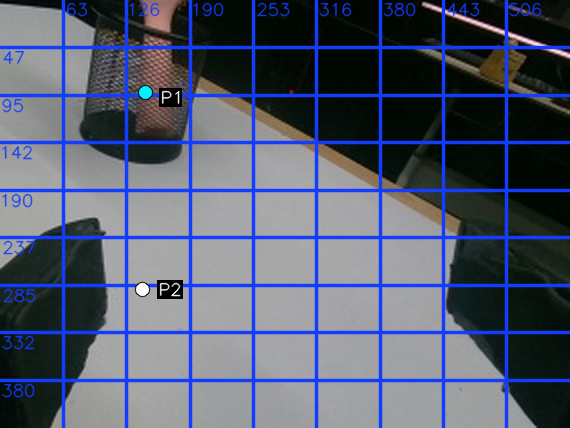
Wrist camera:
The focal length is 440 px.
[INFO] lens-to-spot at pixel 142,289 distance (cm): 22.1
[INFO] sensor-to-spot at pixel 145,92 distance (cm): 29.9
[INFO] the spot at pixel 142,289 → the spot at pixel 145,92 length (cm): 15.0
